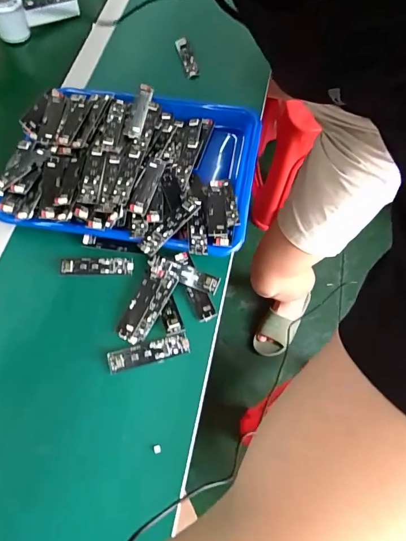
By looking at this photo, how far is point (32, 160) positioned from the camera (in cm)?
50.1

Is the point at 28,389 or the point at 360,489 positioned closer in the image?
the point at 360,489

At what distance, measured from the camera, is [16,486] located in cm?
37.8

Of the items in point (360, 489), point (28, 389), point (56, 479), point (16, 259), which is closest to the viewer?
point (360, 489)

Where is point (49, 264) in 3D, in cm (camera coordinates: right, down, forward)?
(-20.5, -0.8, 48.6)

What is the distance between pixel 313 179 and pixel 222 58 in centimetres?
25.4

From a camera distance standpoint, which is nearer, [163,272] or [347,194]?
[163,272]

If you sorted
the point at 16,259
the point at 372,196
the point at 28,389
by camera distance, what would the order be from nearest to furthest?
the point at 28,389
the point at 16,259
the point at 372,196

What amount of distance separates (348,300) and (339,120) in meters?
0.728

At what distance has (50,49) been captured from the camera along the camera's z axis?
2.404ft

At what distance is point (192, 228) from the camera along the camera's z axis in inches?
17.86

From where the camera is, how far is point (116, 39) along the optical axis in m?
0.629

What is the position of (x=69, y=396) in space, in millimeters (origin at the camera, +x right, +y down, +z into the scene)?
(-154, 146, 422)

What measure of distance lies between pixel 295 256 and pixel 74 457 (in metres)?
0.479

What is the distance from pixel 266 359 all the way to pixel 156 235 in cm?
76.8

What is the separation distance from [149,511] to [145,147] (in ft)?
1.438

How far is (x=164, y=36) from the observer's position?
2.049ft

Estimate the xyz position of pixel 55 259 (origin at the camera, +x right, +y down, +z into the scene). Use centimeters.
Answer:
(-19.8, -1.5, 48.9)

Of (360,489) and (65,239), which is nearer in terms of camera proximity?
(360,489)

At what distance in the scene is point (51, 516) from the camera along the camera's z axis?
0.364m

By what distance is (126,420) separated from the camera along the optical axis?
399 mm

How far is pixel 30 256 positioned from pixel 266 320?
0.814 metres

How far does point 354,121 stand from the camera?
22.00 inches
